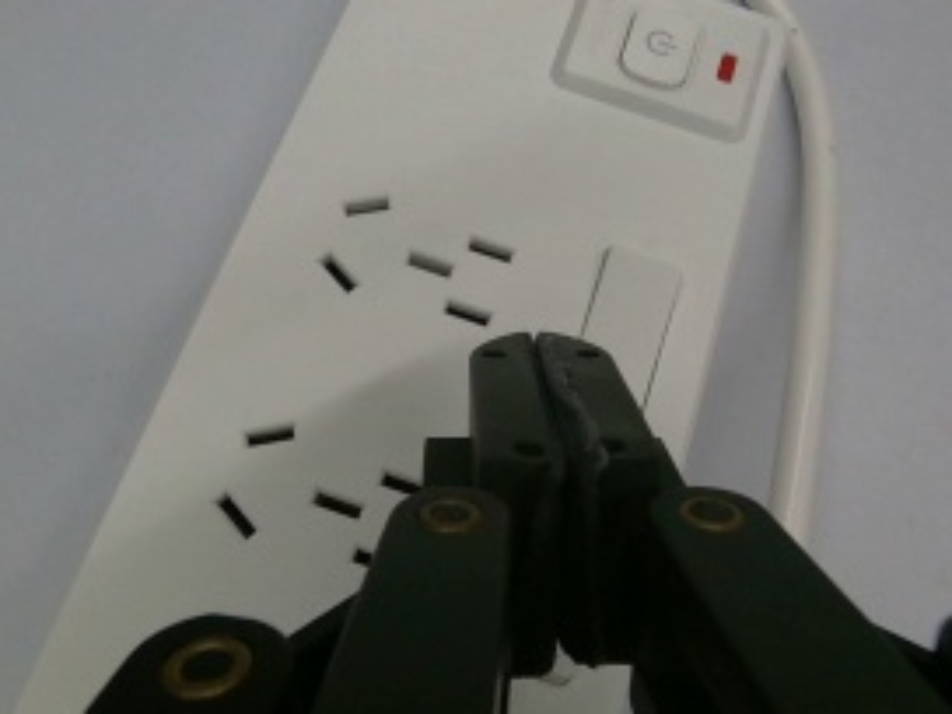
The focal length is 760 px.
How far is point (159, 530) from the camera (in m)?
0.118
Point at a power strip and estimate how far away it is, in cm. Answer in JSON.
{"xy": [505, 187], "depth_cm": 13.8}
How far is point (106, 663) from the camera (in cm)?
11.3
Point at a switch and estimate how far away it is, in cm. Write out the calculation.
Pixel: (659, 43)
Edges: (627, 36), (690, 57)
Span in pixels = sqrt((690 - 627)^2 + (57 - 36)^2) = 66 px
Physical span ≈ 1.3 cm
Distance from the camera = focal length * physical span / span in pixels = 760 * 1.3 / 66 = 15.0 cm
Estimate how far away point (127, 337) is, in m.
0.152
